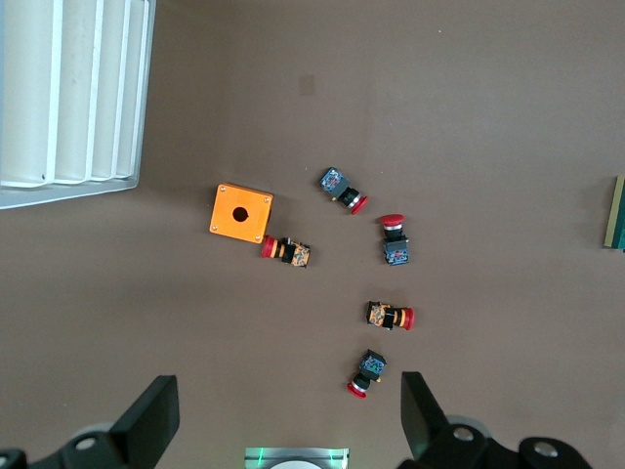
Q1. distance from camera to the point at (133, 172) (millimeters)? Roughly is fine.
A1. 577 mm

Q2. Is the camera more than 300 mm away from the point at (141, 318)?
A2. yes

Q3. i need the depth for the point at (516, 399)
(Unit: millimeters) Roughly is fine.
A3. 698 mm

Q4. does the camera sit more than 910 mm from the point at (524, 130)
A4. no

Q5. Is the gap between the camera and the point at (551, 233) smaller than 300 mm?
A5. no

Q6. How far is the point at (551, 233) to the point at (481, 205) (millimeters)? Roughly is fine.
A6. 134 mm

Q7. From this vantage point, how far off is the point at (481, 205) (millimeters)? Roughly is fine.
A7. 621 mm

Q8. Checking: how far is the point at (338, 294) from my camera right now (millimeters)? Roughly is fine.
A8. 641 mm

